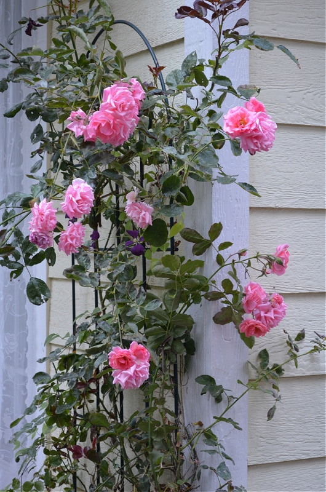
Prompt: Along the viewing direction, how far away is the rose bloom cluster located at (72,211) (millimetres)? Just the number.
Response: 1827

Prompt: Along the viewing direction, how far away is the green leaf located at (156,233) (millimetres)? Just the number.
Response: 1930

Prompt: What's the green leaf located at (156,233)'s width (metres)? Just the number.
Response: 0.054

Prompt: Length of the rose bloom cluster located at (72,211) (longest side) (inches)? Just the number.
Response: 6.9

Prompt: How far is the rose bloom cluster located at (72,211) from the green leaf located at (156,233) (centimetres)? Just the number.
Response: 21.4

